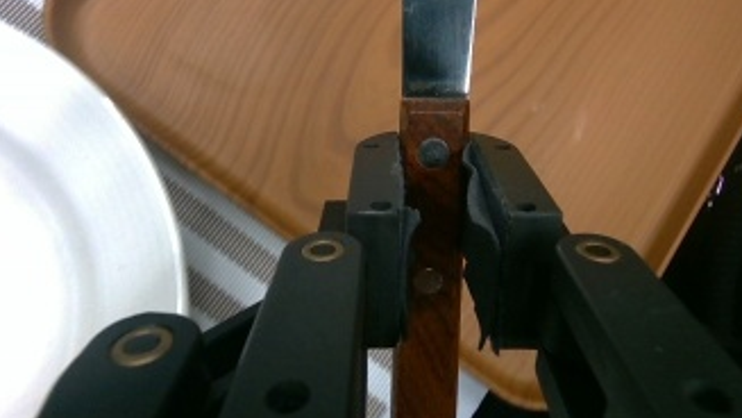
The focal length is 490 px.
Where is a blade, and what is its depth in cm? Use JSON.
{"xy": [427, 14], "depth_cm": 9.1}
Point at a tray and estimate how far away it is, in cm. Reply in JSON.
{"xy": [228, 19], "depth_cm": 20.4}
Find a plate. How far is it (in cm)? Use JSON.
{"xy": [51, 253], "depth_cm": 17.8}
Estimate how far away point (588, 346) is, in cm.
6.4
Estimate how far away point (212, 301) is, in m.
0.192
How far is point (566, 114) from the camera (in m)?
0.227
